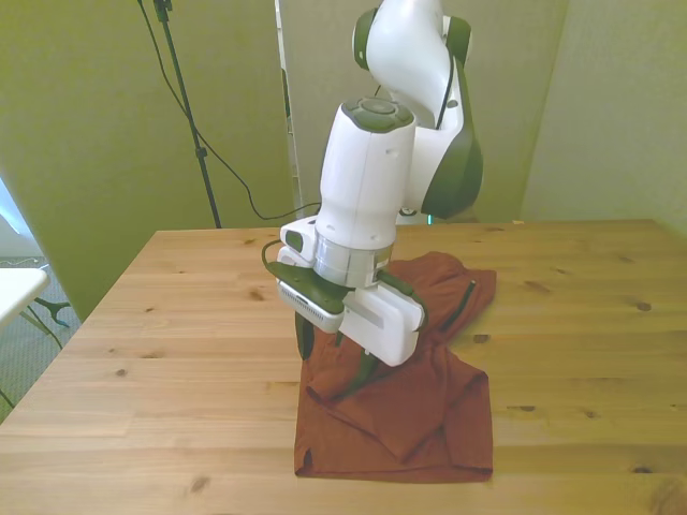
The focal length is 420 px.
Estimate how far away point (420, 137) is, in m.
0.47
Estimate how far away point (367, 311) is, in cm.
46.3
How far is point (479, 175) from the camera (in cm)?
46.8
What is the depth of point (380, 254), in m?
0.44
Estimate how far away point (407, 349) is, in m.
0.46
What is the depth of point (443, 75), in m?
0.55
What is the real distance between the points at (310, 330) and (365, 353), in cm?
10.5
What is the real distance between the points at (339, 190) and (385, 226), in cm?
6.2
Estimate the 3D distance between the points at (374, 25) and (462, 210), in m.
0.31
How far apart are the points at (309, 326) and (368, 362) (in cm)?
10.0
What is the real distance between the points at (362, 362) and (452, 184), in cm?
22.9
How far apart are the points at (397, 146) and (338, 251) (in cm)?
11.8
